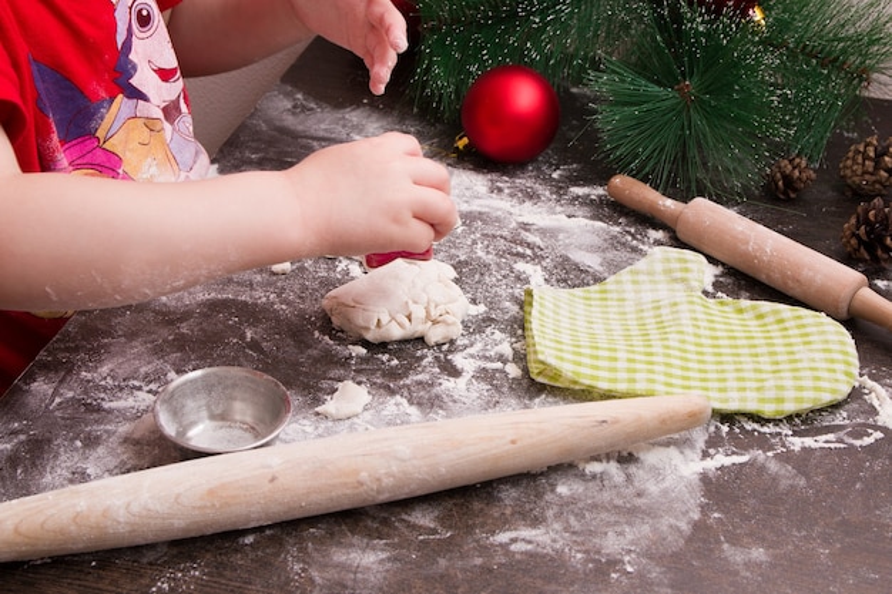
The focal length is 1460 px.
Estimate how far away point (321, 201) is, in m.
0.772
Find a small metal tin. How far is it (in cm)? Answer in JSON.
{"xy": [223, 409], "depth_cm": 77.2}
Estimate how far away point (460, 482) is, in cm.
71.8
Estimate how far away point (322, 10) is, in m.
0.963
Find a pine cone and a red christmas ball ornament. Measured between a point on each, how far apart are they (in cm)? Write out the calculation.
Pine cone: at (868, 167), depth ~ 99.8 cm
Red christmas ball ornament: at (510, 113), depth ~ 99.9 cm
Difference in the image plane ~ 24.7 cm
Depth difference = 99.9 - 99.8 = 0.1 cm
Straight-line distance = sqrt(difference in the image plane**2 + depth difference**2) = sqrt(24.7**2 + 0.1**2) = 24.7 cm
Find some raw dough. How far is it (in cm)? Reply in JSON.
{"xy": [401, 304], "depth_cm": 82.3}
